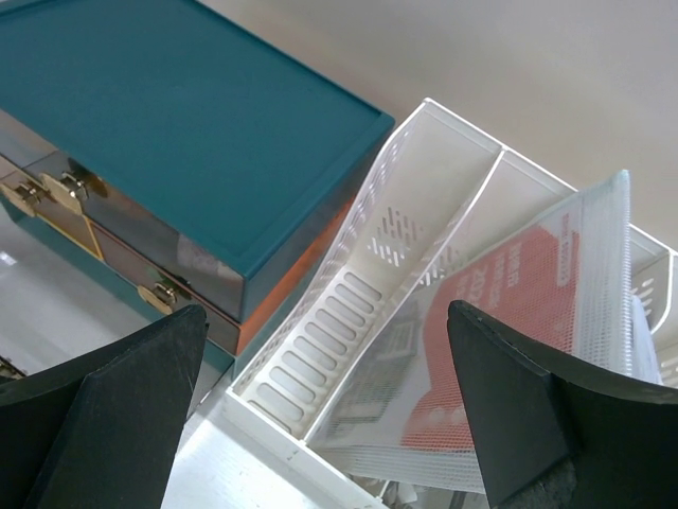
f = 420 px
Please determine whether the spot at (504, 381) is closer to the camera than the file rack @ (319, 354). yes
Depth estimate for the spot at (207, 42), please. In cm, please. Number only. 39.4
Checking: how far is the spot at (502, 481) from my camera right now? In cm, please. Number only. 10.0
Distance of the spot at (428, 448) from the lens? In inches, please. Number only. 11.3
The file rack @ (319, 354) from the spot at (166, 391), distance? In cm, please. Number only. 38.9
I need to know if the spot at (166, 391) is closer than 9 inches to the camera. yes
